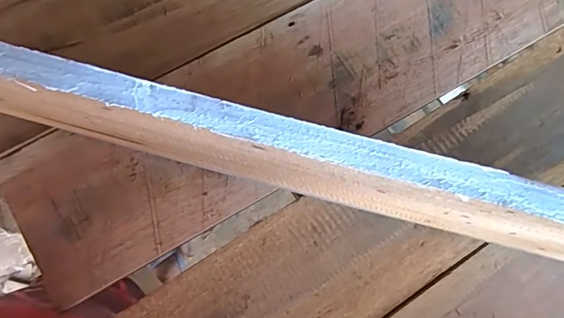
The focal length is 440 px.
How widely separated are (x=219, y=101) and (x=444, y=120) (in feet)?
0.994

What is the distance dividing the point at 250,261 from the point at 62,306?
0.192m

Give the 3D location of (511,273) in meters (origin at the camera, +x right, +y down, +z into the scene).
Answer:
(0.245, 0.121, 0.466)

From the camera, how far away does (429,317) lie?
0.454 m

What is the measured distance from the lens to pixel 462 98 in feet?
1.674

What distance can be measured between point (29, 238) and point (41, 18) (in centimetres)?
25.2

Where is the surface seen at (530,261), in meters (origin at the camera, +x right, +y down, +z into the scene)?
(0.268, 0.111, 0.471)

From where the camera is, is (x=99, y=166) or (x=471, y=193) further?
(x=99, y=166)

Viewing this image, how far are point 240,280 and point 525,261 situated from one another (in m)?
0.306

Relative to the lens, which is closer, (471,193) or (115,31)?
(471,193)

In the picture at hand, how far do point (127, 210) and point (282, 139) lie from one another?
247 millimetres

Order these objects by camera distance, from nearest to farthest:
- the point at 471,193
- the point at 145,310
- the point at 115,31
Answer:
the point at 471,193, the point at 145,310, the point at 115,31

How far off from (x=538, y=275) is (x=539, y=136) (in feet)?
0.513

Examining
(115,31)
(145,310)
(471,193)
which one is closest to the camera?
(471,193)

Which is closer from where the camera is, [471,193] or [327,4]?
[471,193]

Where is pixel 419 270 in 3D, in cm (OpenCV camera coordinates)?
(14.6, 11.8, 46.6)

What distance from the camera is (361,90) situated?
1.656ft

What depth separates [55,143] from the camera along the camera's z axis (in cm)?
48.8

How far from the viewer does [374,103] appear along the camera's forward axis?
50.2 cm

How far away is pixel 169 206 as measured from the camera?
477 mm

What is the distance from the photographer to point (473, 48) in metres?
0.516

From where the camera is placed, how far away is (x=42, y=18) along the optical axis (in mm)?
518

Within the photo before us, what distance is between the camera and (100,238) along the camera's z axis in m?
0.467
